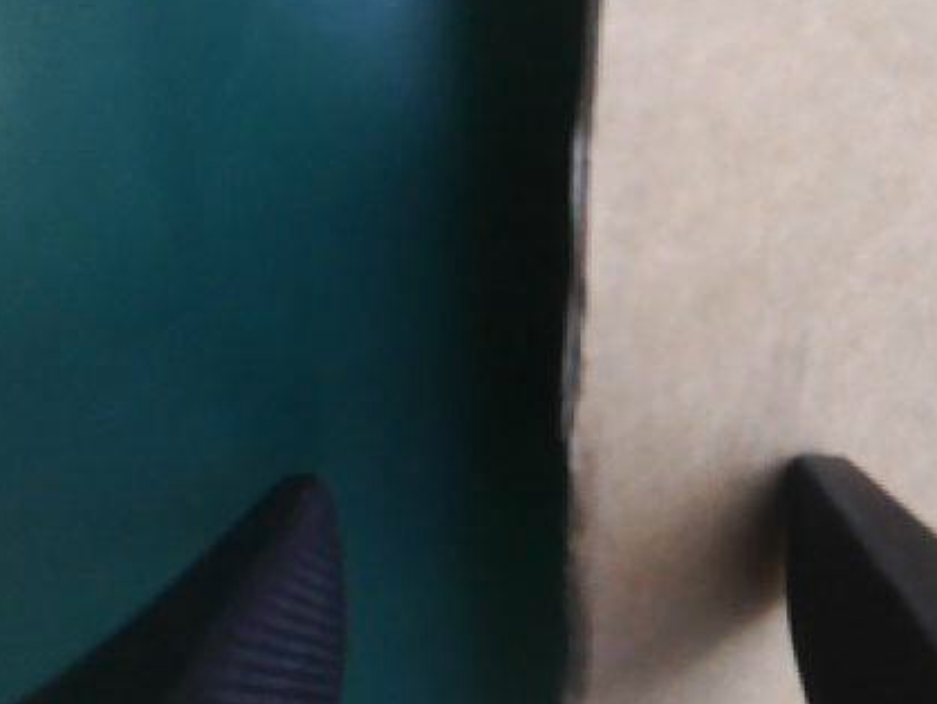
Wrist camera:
pre-approach end effector alignment for the teal-green cover near (117, 223) - left by 50 millimetres, then up by 32 millimetres
